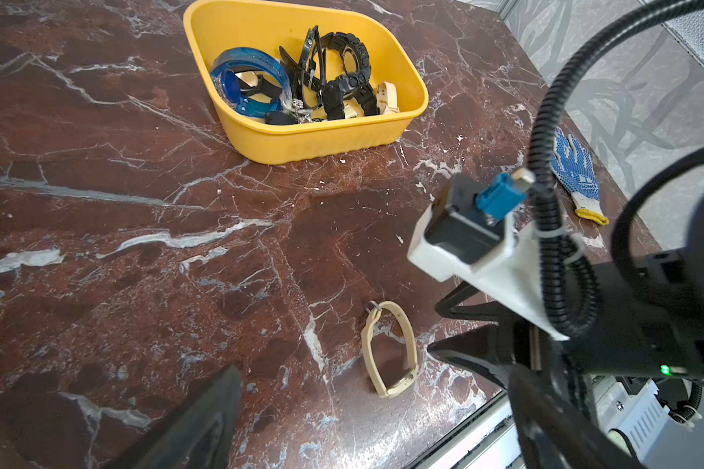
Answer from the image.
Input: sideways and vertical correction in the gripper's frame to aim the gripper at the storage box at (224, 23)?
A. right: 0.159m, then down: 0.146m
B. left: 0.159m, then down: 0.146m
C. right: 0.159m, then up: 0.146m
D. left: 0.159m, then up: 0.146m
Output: D
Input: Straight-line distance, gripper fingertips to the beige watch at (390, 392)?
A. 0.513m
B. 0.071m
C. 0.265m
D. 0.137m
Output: D
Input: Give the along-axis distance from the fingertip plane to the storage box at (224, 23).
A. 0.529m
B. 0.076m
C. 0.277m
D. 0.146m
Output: C
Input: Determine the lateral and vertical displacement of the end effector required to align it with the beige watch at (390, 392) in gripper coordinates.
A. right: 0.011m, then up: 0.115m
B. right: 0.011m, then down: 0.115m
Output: B
